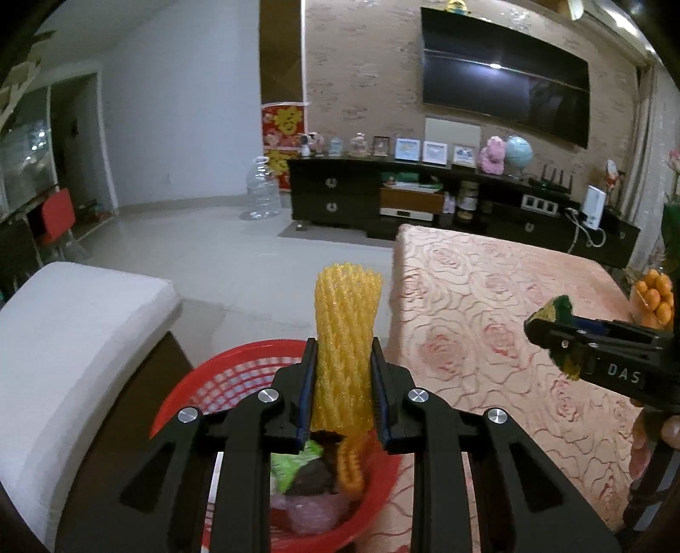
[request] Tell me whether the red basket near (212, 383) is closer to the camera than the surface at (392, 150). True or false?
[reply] true
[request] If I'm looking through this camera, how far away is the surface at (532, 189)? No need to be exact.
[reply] 104 centimeters
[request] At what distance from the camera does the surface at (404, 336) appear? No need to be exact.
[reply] 34 centimeters
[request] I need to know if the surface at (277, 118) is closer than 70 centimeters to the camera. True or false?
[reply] false
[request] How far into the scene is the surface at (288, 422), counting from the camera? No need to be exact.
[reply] 7 centimeters
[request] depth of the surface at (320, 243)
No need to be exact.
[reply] 142 centimeters
